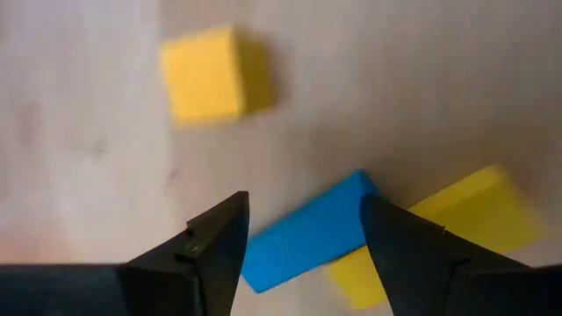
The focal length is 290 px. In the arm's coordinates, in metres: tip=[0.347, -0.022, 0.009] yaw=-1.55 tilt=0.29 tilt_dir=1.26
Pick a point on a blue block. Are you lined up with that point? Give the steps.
Blue block: pixel (306, 236)
Going straight down, the gripper lands at: (312, 204)
Offset right in the picture: about -0.001 m
Offset up in the picture: about -0.014 m
Picture right, in the arm's axes = (cos(yaw), sin(yaw)) = (cos(-1.55), sin(-1.55)) = (0.021, -1.000)
Picture up, in the arm's axes = (-sin(yaw), cos(yaw)) = (1.000, 0.021)
Move = offset right * picture right + offset up * picture up = -0.001 * (0.021, -1.000) + (-0.014) * (1.000, 0.021) = (-0.014, 0.001) m
Goal = tip + move = (0.347, -0.022) + (-0.014, 0.001) = (0.333, -0.021) m
Length of the move = sqrt((-0.014)^2 + 0.001^2) = 0.014 m
Lined up (within 0.02 m)? 0.014 < 0.02, so yes
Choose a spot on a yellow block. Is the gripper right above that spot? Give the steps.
Yellow block: pixel (457, 219)
Going straight down, the gripper lands at: (312, 204)
Offset right in the picture: about 0.051 m
Offset up in the picture: about 0.003 m
Picture right, in the arm's axes = (cos(yaw), sin(yaw)) = (cos(-1.55), sin(-1.55)) = (0.021, -1.000)
Picture up, in the arm's axes = (-sin(yaw), cos(yaw)) = (1.000, 0.021)
Move = offset right * picture right + offset up * picture up = 0.051 * (0.021, -1.000) + 0.003 * (1.000, 0.021) = (0.004, -0.051) m
Goal = tip + move = (0.347, -0.022) + (0.004, -0.051) = (0.351, -0.073) m
Length of the move = sqrt(0.004^2 + (-0.051)^2) = 0.051 m
Lined up (within 0.02 m)? 0.051 >= 0.02, so no
